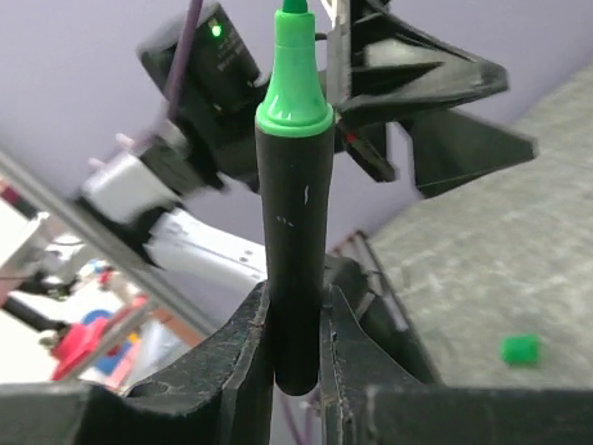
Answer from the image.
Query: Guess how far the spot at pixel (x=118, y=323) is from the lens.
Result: I'd say 1352 millimeters.
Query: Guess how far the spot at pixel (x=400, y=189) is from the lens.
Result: I'd say 817 millimeters.
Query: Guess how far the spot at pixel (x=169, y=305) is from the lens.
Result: I'd say 826 millimeters.
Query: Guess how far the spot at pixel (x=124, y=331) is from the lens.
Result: I'd say 1332 millimeters.
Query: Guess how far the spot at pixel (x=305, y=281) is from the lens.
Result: I'd say 120 millimeters.
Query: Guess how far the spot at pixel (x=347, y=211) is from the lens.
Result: I'd say 837 millimeters.
